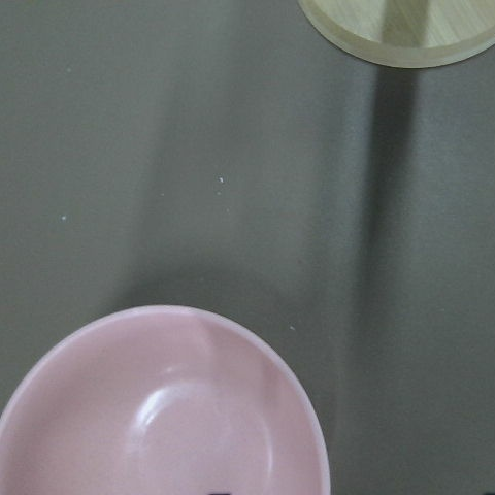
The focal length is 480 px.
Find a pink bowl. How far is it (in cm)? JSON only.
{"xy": [162, 399], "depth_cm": 23.7}
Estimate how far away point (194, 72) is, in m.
0.287
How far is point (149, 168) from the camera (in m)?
0.273
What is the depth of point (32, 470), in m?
0.199
